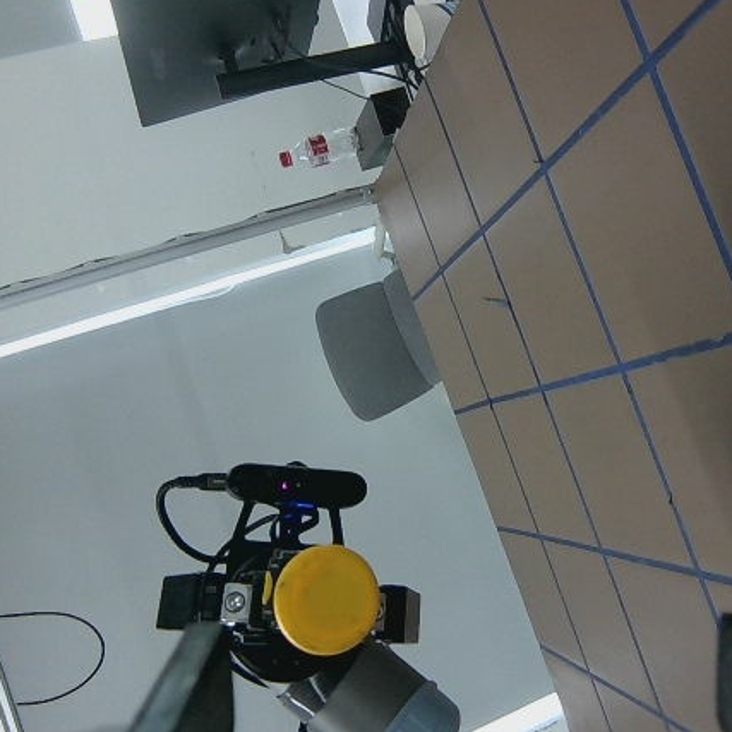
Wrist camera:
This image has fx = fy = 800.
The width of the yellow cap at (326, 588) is 3.9 cm.
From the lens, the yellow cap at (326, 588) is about 29.5 cm away.
